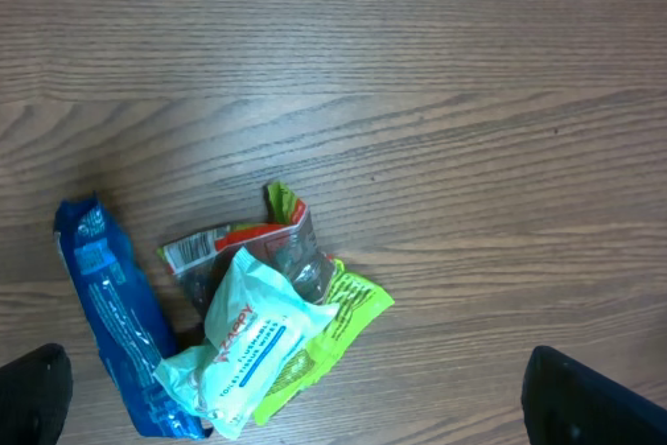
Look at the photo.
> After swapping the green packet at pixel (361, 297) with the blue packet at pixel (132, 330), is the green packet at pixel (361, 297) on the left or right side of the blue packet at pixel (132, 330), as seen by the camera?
left
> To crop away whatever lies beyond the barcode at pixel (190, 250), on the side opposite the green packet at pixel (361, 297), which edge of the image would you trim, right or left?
left
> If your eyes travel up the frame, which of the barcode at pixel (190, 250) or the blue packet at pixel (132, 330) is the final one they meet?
the barcode
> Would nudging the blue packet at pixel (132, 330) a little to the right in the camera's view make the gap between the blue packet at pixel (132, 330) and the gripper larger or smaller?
smaller
